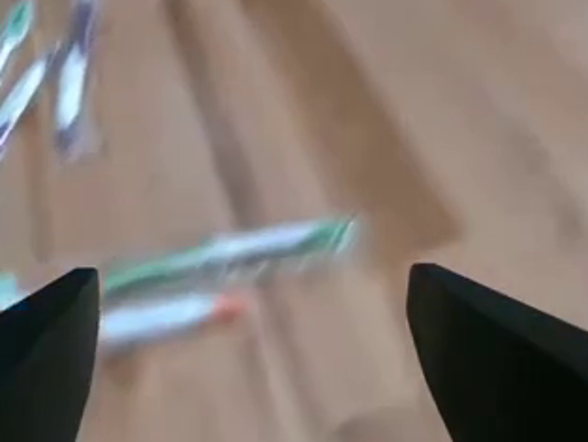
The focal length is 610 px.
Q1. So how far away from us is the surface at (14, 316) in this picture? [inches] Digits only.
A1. 3.1

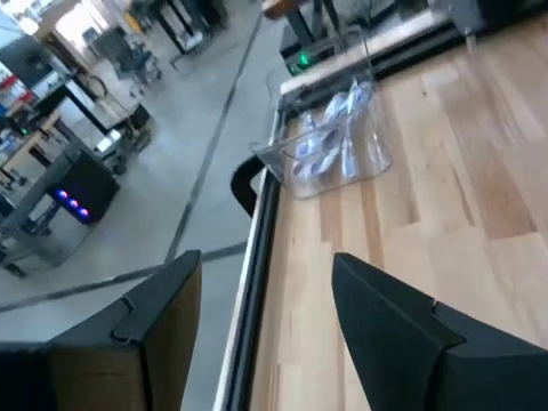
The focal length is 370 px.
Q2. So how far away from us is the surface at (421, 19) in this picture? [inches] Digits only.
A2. 27.5

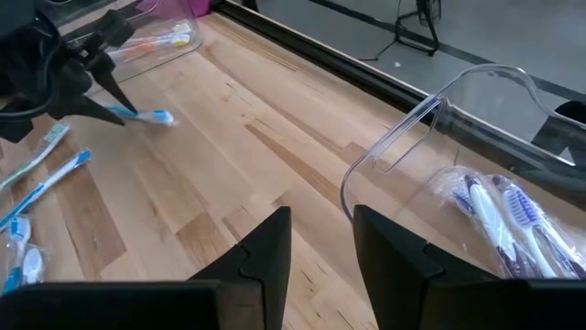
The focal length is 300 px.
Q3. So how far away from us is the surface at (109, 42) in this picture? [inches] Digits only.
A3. 12.7

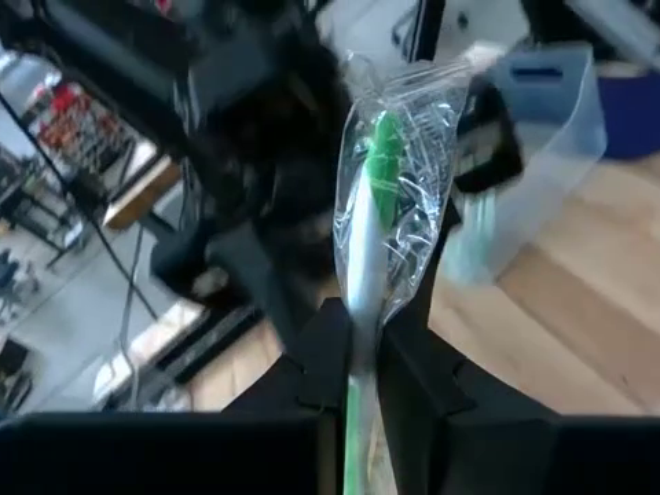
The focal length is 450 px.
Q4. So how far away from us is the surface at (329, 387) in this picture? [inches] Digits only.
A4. 2.6

